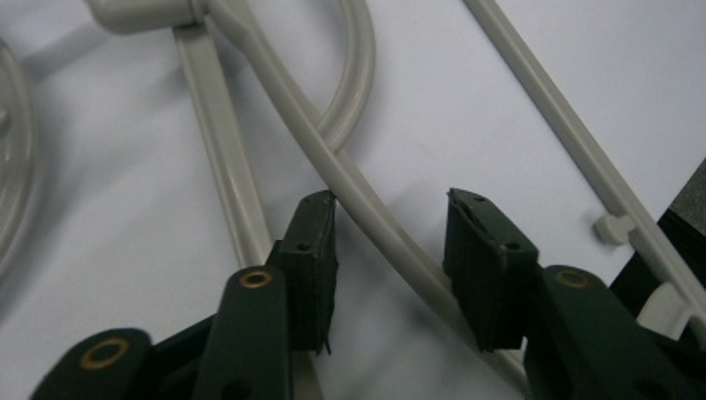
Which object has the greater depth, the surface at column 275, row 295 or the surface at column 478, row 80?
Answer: surface at column 478, row 80
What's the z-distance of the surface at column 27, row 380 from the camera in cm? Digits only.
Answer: 9.6
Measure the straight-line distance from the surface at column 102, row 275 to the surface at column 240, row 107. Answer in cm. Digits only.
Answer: 6.5
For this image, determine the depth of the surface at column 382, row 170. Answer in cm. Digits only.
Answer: 12.5
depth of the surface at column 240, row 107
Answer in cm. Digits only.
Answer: 11.6
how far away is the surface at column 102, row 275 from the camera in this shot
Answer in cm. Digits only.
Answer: 10.6
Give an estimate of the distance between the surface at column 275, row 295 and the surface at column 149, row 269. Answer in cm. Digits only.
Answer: 6.5
